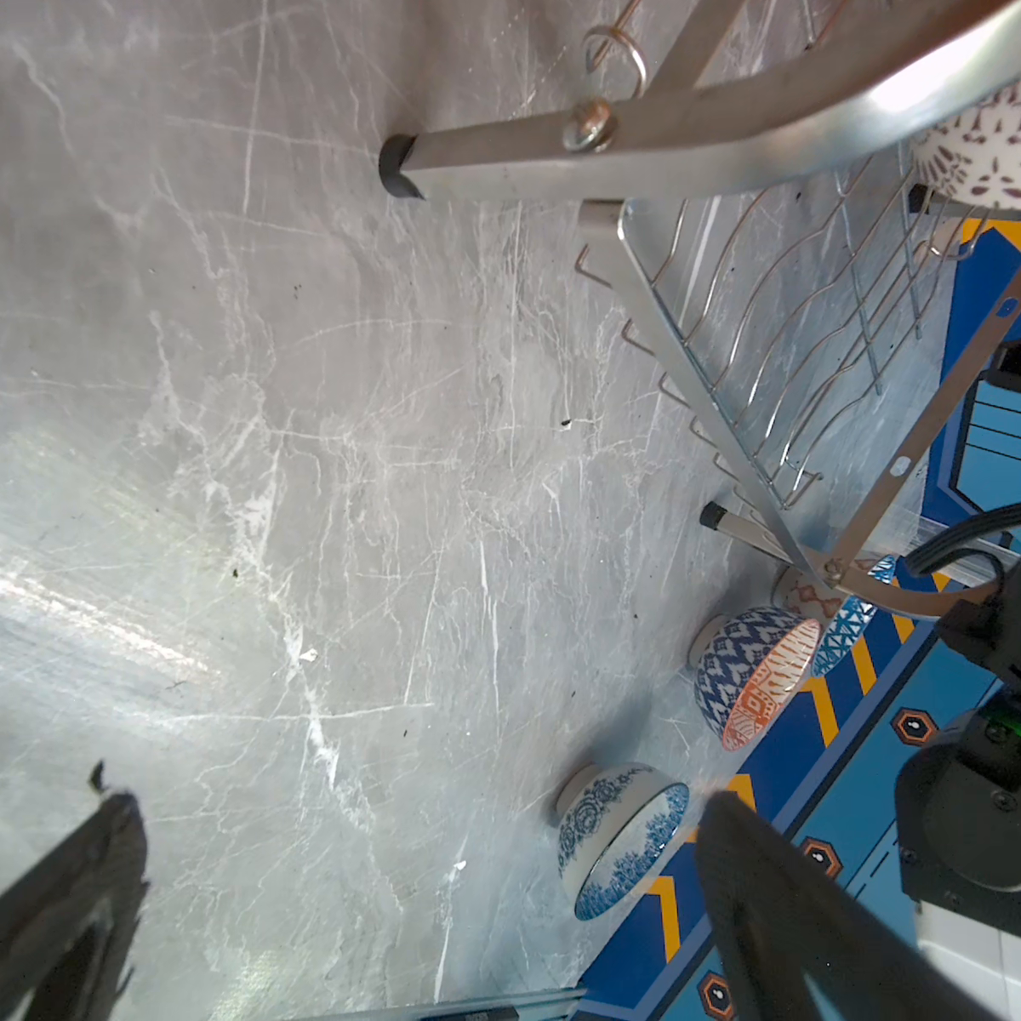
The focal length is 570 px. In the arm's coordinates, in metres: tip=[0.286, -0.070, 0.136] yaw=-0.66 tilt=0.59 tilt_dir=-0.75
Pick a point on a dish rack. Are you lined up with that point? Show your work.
Dish rack: pixel (795, 345)
Spot straight below the gripper: (201, 498)
Gap right in the picture ≈ 0.365 m
Gap up in the picture ≈ -0.008 m, after correcting for the viewing angle (in raw pixels, the point is above the landing spot)
Picture right, in the arm's axes = (cos(yaw), sin(yaw)) = (cos(-0.66), sin(-0.66)) = (0.790, -0.613)
Picture up, in the arm's axes = (-sin(yaw), cos(yaw)) = (0.613, 0.790)
Move = gap right * picture right + gap up * picture up = 0.365 * (0.790, -0.613) + (-0.008) * (0.613, 0.790) = (0.283, -0.230) m
Goal = tip + move = (0.286, -0.070) + (0.283, -0.230) = (0.569, -0.300) m
Distance to move = sqrt(0.283^2 + (-0.230)^2) = 0.365 m
Lined up (within 0.02 m)? 0.365 >= 0.02, so no
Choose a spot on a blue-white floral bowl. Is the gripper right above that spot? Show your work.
Blue-white floral bowl: pixel (624, 806)
Spot straight below the gripper: (201, 498)
Gap right in the picture ≈ 0.220 m
Gap up in the picture ≈ -0.272 m
Picture right, in the arm's axes = (cos(yaw), sin(yaw)) = (cos(-0.66), sin(-0.66)) = (0.790, -0.613)
Picture up, in the arm's axes = (-sin(yaw), cos(yaw)) = (0.613, 0.790)
Move = gap right * picture right + gap up * picture up = 0.220 * (0.790, -0.613) + (-0.272) * (0.613, 0.790) = (0.007, -0.350) m
Goal = tip + move = (0.286, -0.070) + (0.007, -0.350) = (0.293, -0.420) m
Distance to move = sqrt(0.007^2 + (-0.350)^2) = 0.350 m
Lined up (within 0.02 m)? 0.350 >= 0.02, so no
